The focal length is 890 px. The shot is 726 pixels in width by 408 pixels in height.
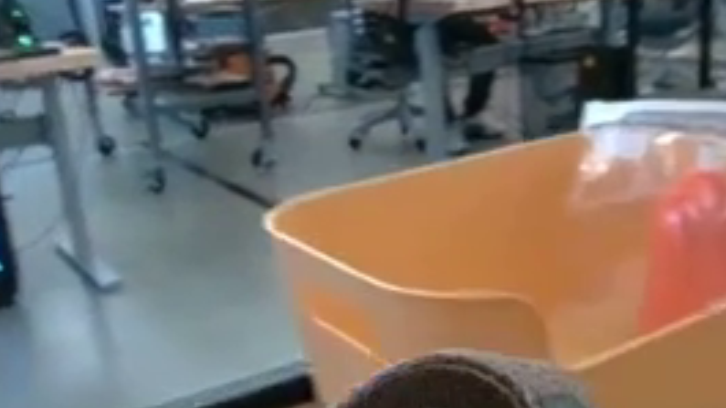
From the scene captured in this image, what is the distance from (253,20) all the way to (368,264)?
4136 mm

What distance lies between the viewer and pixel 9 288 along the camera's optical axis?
308.3cm

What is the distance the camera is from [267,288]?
303.5 centimetres

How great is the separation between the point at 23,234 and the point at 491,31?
6.957 ft

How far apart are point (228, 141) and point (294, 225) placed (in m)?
4.59

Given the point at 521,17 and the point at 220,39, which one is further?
the point at 220,39

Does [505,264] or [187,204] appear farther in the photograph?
[187,204]

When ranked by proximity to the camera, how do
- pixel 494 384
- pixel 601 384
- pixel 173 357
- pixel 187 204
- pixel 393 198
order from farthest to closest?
pixel 187 204 → pixel 173 357 → pixel 393 198 → pixel 601 384 → pixel 494 384

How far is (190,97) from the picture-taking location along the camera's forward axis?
4.81 meters

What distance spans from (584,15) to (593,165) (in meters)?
3.61

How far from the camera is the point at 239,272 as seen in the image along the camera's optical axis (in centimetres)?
321.2

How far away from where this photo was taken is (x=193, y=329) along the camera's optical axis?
2748mm

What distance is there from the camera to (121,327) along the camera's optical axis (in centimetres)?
282.0

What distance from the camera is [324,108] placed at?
5425mm

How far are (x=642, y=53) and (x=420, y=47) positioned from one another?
1.26m

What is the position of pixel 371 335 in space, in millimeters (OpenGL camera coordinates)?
(4, -58, -387)

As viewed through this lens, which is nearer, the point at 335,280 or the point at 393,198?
the point at 335,280

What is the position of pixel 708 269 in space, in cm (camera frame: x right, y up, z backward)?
(19.5, -3.7, -48.7)

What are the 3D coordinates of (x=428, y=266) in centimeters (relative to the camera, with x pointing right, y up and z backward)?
(3.9, -3.8, -52.3)

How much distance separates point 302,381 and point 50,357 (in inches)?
92.02

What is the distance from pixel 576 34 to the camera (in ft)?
12.72

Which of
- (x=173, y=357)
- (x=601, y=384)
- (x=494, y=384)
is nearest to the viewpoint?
(x=494, y=384)

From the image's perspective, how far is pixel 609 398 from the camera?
0.37 meters
